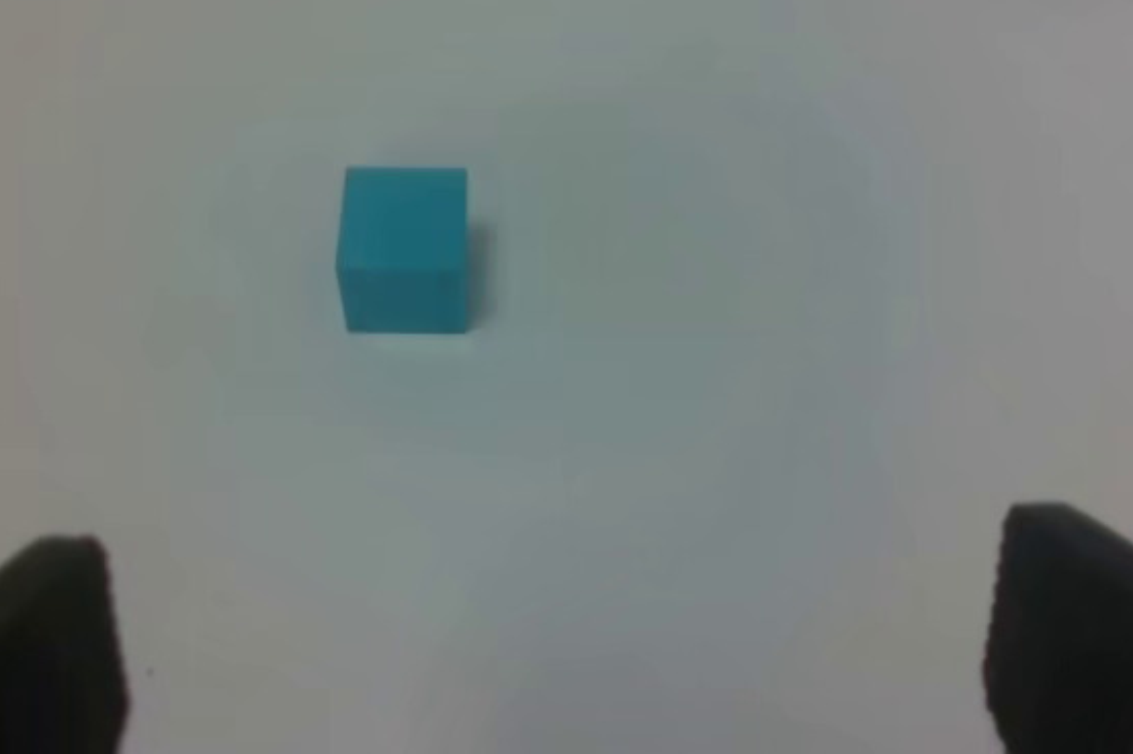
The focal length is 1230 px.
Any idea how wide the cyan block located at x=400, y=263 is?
Approximately 3.7 centimeters.
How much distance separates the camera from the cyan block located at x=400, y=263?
Its depth is about 35.5 centimeters.
